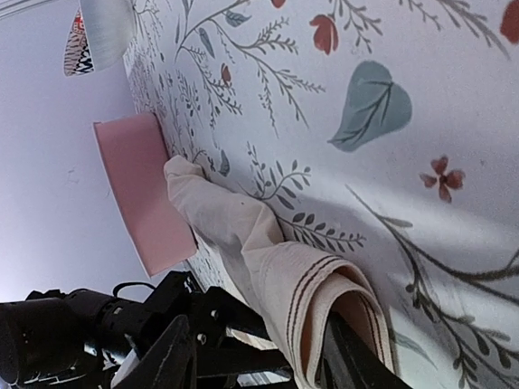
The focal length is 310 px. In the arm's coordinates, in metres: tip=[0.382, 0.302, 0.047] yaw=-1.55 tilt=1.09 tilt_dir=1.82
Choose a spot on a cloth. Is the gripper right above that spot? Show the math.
Cloth: at (292, 282)
Spot straight below the gripper: (348, 276)
Gap right in the image ≈ -0.006 m
Gap up in the image ≈ 0.007 m
Image right, in the arm's axes = (cos(yaw), sin(yaw)) = (cos(-1.55), sin(-1.55)) = (0.021, -1.000)
Image up, in the arm's axes = (-sin(yaw), cos(yaw)) = (1.000, 0.021)
Move = gap right × image right + gap up × image up = -0.006 × (0.021, -1.000) + 0.007 × (1.000, 0.021) = (0.007, 0.006) m
Goal = tip + move = (0.382, 0.302) + (0.007, 0.006) = (0.389, 0.308) m
Distance to move = √(0.007² + 0.006²) = 0.009 m
Lined up (within 0.02 m)? 0.009 < 0.02, so yes
